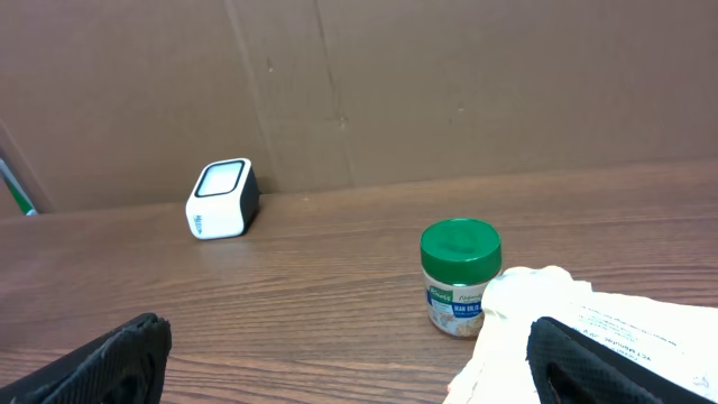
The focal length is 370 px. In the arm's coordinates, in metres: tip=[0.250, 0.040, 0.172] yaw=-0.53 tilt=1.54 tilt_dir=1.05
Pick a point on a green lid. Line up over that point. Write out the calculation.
Green lid: pixel (460, 240)
Spot straight below the gripper: below the image
Offset right in the image ~ 0.068 m
Offset up in the image ~ 0.189 m
Image right, in the arm's axes = (cos(yaw), sin(yaw)) = (cos(-0.53), sin(-0.53)) = (0.863, -0.506)
Image up, in the arm's axes = (-sin(yaw), cos(yaw)) = (0.506, 0.863)
Move = offset right * image right + offset up * image up = 0.068 * (0.863, -0.506) + 0.189 * (0.506, 0.863) = (0.154, 0.129) m
New position = tip + move = (0.250, 0.040) + (0.154, 0.129) = (0.404, 0.169) m
Distance to move = sqrt(0.154**2 + 0.129**2) = 0.201 m
Lined up already (within 0.02 m)? 0.201 >= 0.02, so no
